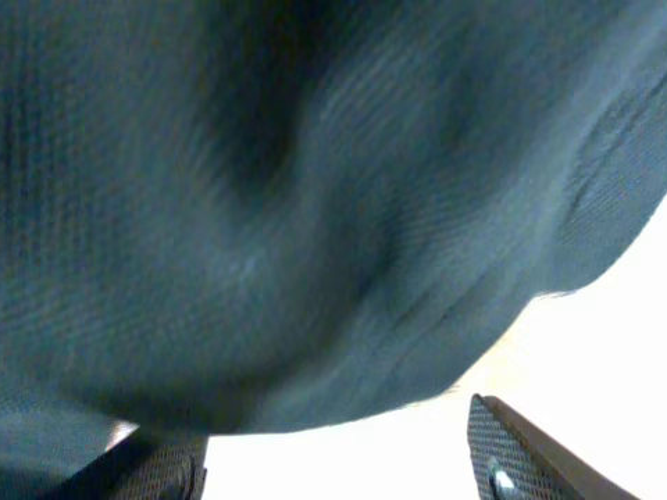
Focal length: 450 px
(1) Would you say the spot at [487, 477] or the spot at [564, 464] is farther from the camera?
Solution: spot at [487, 477]
(2) which one closer to camera, the spot at [564, 474] or the spot at [198, 384]?
Solution: spot at [564, 474]
(3) what is distance of the spot at [129, 457] to the camera
(Unit: centimetres) Digits only.
Solution: 6.5
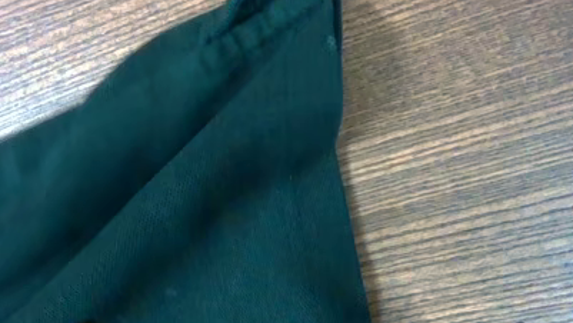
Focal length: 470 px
(4) Would you say the spot at [442, 292] or the spot at [7, 189] is farther from the camera?
Solution: spot at [7, 189]
(5) which one closer to camera, the spot at [473, 220] or the spot at [13, 36]?
Solution: spot at [473, 220]
(6) what is distance of the spot at [419, 43] to the camera
(Unit: centimetres) Digits only.
Solution: 14.0
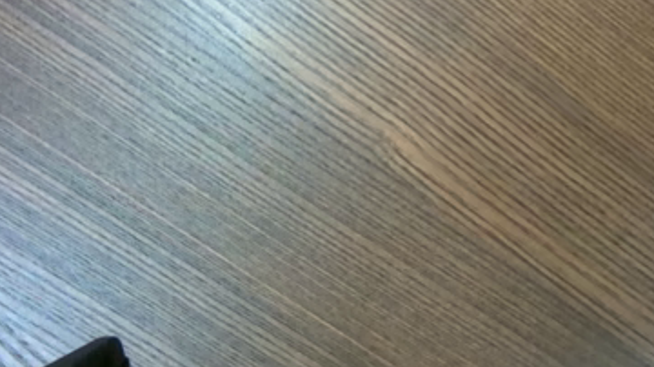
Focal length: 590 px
(7) what is distance of the spot at [262, 17] to the camera
(Unit: centimetres) Digits only.
Solution: 20.6
